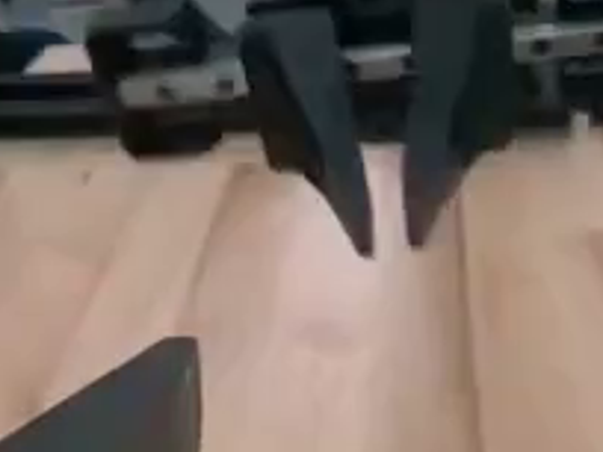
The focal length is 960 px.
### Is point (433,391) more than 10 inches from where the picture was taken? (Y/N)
Y

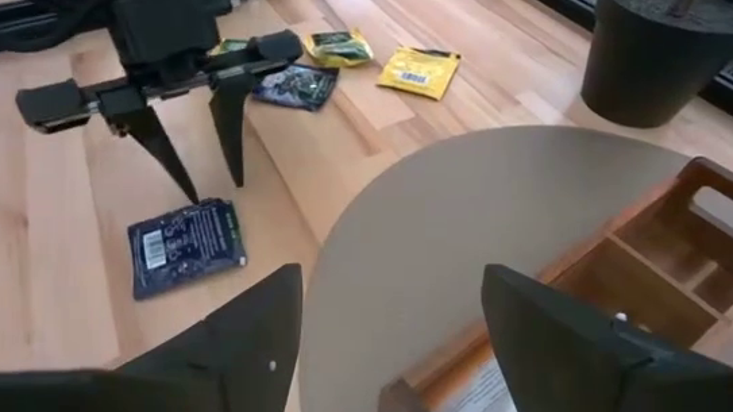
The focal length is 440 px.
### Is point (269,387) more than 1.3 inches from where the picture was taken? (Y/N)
Y

